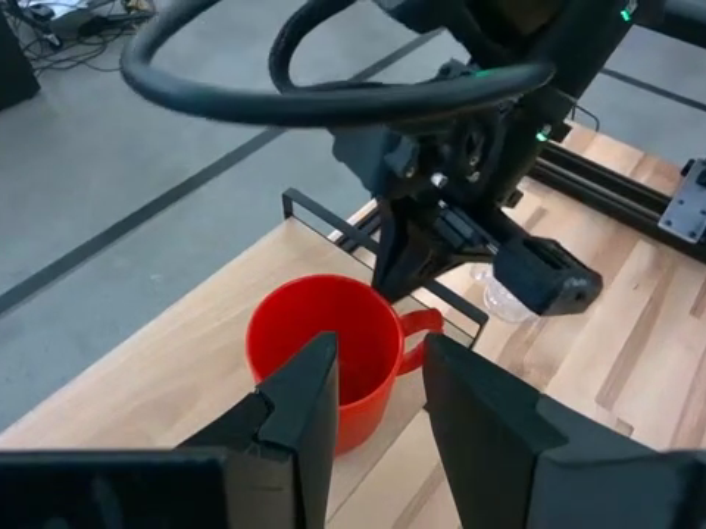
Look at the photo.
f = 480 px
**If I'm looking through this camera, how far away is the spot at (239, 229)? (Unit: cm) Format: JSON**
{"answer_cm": 169.4}

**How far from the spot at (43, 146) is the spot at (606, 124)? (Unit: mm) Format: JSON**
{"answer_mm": 2565}

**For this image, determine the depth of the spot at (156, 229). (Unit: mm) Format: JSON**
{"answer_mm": 1673}

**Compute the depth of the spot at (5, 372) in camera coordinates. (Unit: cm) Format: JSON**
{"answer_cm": 130.6}

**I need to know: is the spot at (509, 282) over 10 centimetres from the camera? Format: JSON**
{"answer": true}

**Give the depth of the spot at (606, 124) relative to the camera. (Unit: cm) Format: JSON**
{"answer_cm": 235.8}

